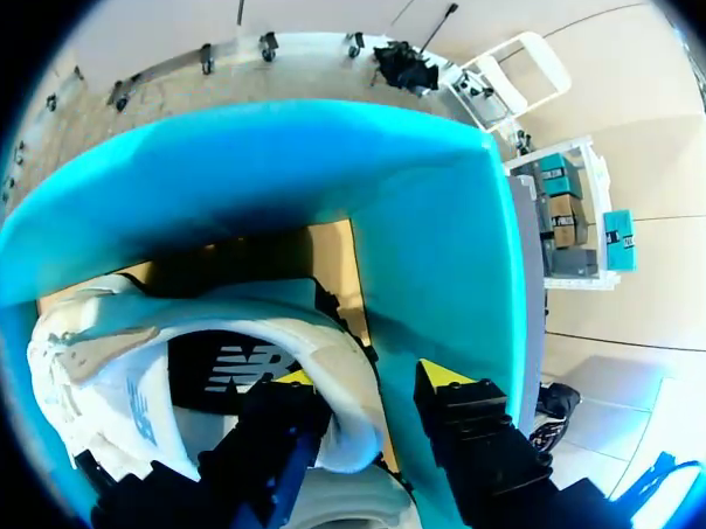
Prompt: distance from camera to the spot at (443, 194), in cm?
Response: The depth is 9.0 cm.

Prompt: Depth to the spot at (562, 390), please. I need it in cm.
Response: It's about 85.5 cm away.

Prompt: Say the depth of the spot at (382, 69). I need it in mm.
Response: 1078 mm or so.

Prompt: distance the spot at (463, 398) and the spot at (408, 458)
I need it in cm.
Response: 18.2 cm or so.

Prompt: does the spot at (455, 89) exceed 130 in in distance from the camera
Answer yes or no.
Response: no

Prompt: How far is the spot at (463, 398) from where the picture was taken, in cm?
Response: About 7.0 cm from the camera.

